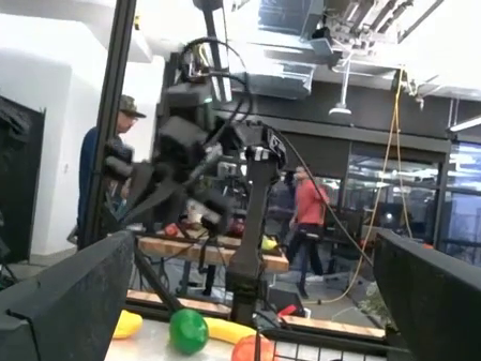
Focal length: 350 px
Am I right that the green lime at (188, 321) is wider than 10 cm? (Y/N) N.
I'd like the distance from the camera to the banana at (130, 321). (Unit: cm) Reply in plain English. Somewhere near 64.0 cm.
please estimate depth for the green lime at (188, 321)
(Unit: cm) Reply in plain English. Somewhere near 61.9 cm.
